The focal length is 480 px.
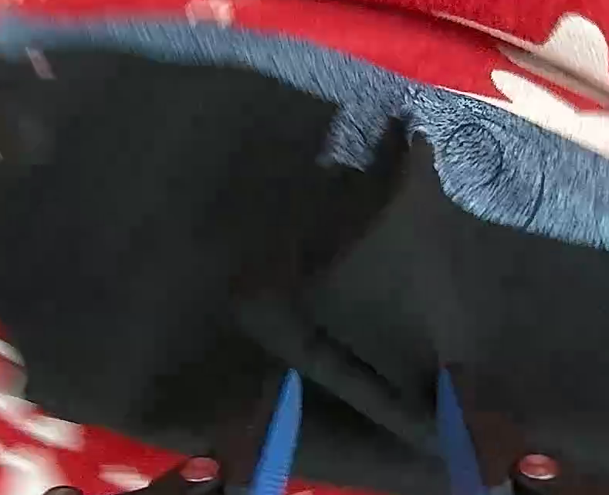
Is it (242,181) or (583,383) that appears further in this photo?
(242,181)

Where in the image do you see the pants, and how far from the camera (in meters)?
[570, 334], 0.157 meters

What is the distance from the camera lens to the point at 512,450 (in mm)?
78

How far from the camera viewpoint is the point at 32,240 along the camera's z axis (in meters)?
0.198

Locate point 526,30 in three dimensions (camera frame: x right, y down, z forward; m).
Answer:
(0.132, -0.136, 0.248)

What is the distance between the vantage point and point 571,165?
0.603 ft

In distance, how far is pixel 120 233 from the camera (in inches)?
7.72

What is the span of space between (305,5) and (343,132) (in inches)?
6.04

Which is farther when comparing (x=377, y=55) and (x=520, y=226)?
(x=377, y=55)

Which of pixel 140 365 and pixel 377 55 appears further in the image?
pixel 377 55

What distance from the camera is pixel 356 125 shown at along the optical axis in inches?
8.17

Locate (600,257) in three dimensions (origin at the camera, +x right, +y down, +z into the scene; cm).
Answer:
(12.5, 0.4, 17.5)

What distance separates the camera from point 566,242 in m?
0.179

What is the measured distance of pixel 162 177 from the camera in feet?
0.693

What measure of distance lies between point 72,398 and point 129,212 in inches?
3.31

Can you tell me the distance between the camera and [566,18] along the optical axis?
0.224 m

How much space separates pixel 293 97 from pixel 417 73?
94 mm

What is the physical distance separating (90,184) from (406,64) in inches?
7.63
